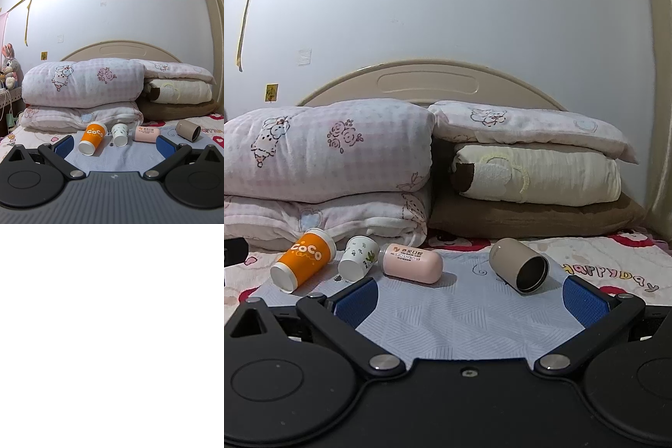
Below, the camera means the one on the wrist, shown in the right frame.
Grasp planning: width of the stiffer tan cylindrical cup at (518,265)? 7.6 centimetres
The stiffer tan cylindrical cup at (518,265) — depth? 48.1 centimetres
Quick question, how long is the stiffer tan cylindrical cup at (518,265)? 12.0 centimetres
